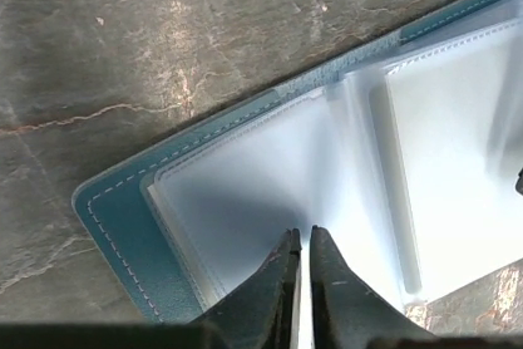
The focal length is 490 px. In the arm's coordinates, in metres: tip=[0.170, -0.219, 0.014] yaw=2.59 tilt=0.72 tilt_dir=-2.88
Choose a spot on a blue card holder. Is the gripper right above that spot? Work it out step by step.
Blue card holder: at (110, 205)
Going straight down, the gripper lands at: (289, 232)
Error right in the picture ≈ -0.051 m
Error up in the picture ≈ 0.022 m
Picture right, in the arm's axes = (cos(yaw), sin(yaw)) = (cos(2.59), sin(2.59)) = (-0.852, 0.524)
Picture up, in the arm's axes = (-sin(yaw), cos(yaw)) = (-0.524, -0.852)
Move = error right · picture right + error up · picture up = -0.051 · (-0.852, 0.524) + 0.022 · (-0.524, -0.852) = (0.032, -0.045) m
Target = tip + move = (0.170, -0.219) + (0.032, -0.045) = (0.202, -0.264) m
Distance to move = √(0.032² + (-0.045)²) = 0.055 m
Lined up (within 0.02 m)? 0.055 ≥ 0.02, so no
